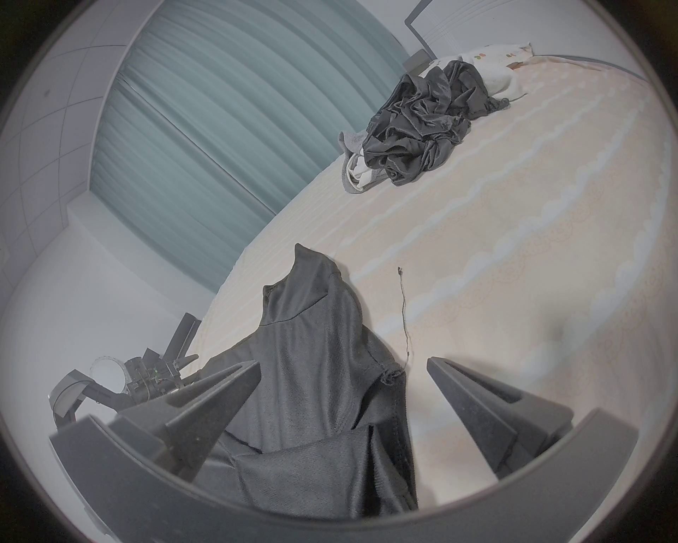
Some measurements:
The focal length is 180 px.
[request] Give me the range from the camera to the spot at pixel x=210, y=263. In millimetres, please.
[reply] The depth is 2020 mm.
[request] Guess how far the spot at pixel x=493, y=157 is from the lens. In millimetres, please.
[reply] 158 mm from the camera.
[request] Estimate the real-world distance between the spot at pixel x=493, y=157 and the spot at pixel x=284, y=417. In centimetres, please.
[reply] 36.7 cm or so.
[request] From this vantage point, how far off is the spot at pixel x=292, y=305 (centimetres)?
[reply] I'd say 25.9 cm.
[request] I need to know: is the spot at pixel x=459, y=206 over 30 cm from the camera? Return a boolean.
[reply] false
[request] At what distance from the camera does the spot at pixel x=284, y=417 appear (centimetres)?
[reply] The depth is 14.5 cm.
